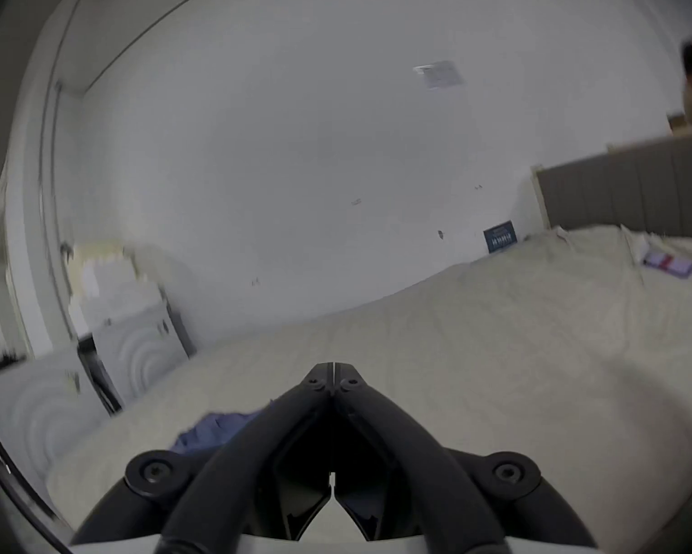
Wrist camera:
Which is nearest the camera out of the spot at pixel (188, 217) and the spot at pixel (205, 377)?
the spot at pixel (205, 377)
How far back from the lens is the spot at pixel (542, 257), in millimetres?
764 mm
What depth would a depth sensor at the camera report for the spot at pixel (328, 196), in millimetres?
1210 mm
